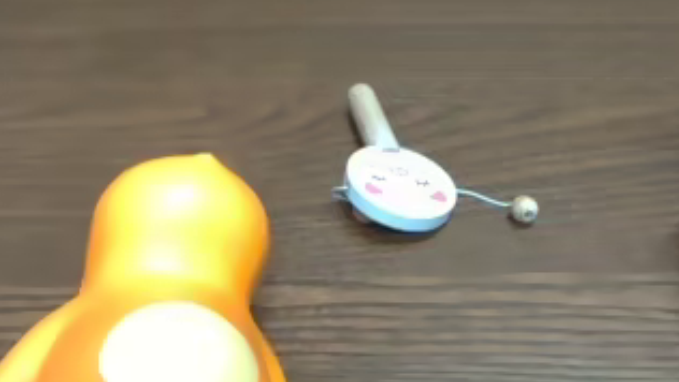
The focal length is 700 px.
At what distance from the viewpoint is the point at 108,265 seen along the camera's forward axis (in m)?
0.21

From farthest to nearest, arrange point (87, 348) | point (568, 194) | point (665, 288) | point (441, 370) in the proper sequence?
point (568, 194) > point (665, 288) > point (441, 370) > point (87, 348)

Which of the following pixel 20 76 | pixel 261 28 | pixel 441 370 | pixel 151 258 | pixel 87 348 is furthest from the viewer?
pixel 261 28

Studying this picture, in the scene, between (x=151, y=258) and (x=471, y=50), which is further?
(x=471, y=50)

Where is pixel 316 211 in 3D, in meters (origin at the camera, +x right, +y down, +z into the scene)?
(-0.009, 0.009, 0.313)

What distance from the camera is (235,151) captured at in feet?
1.14

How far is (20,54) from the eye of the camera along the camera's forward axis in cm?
41.9

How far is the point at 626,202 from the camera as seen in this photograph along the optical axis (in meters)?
0.31

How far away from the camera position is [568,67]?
1.287 ft

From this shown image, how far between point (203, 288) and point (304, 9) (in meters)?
0.28

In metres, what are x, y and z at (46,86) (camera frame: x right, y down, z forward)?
(-0.158, -0.056, 0.394)

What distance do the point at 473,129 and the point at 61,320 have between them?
21.9cm

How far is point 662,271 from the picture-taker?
27.7 centimetres

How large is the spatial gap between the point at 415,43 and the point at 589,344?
0.732 feet

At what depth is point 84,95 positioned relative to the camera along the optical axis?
387 millimetres

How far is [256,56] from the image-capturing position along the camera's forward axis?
410 millimetres

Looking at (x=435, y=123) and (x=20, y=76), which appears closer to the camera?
(x=435, y=123)

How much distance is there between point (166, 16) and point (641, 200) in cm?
30.6

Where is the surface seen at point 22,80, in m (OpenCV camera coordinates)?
(-0.173, -0.061, 0.400)

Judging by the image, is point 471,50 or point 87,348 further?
point 471,50

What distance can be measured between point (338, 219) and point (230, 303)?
0.10m

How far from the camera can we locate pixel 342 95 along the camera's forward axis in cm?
37.8
